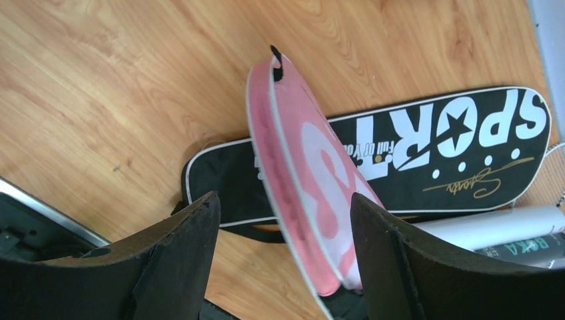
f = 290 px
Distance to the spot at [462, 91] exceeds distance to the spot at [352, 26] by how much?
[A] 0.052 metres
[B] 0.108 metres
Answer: B
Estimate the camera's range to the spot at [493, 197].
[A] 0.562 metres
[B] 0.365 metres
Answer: A
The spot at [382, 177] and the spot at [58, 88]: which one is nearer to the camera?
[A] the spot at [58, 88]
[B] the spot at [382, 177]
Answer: A
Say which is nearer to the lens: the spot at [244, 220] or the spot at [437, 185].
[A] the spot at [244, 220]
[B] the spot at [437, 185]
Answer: A
